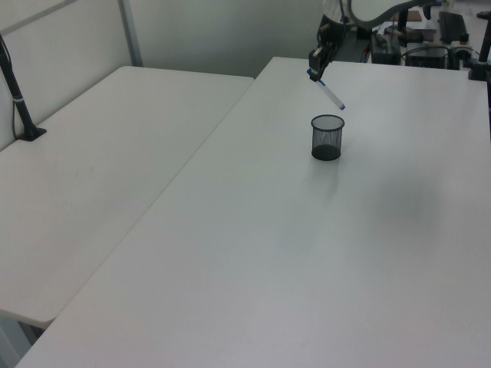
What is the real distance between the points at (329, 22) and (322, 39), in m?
0.044
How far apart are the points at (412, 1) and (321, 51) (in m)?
0.288
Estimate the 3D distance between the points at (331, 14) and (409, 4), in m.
0.219
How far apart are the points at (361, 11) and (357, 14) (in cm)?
1.3
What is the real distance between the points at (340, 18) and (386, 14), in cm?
16.4
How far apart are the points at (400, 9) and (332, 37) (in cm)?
22.6
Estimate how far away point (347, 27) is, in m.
1.129
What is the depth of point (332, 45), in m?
1.187
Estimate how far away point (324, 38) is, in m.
1.148
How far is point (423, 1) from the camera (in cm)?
90.7
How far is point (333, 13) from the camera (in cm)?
109.4
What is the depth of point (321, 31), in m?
1.149
